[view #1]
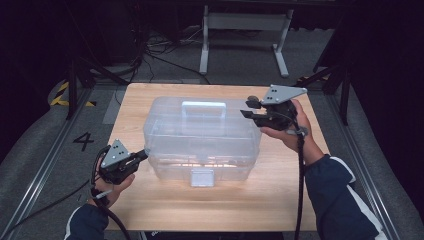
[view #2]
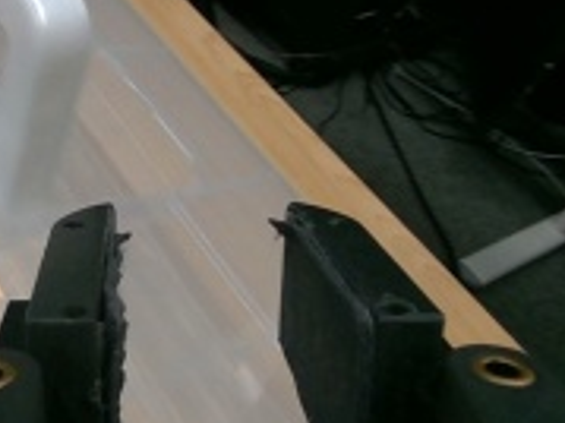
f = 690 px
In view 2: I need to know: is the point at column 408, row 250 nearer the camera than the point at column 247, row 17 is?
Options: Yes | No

Yes

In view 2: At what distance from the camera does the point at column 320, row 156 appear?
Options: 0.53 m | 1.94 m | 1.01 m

0.53 m

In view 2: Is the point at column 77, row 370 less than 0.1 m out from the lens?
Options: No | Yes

Yes

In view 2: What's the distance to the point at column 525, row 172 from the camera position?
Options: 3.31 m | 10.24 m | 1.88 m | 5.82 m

1.88 m

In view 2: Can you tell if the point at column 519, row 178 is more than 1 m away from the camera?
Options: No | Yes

Yes

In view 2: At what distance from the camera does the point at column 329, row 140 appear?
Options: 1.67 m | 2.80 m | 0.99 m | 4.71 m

1.67 m

